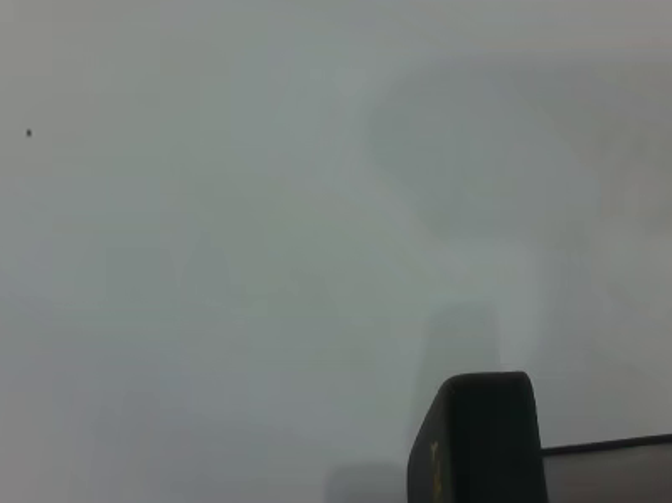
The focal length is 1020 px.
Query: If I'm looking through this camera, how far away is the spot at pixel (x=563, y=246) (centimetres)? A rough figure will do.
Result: 32 centimetres.
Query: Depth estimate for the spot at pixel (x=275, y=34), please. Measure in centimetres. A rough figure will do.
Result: 35 centimetres.
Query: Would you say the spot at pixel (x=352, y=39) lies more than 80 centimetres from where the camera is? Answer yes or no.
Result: No.
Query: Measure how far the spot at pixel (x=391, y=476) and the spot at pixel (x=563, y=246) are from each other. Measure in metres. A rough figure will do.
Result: 0.09 metres.
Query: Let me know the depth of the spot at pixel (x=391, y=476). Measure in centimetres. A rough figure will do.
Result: 30 centimetres.
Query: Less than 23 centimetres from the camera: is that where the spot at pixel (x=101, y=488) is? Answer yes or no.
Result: No.
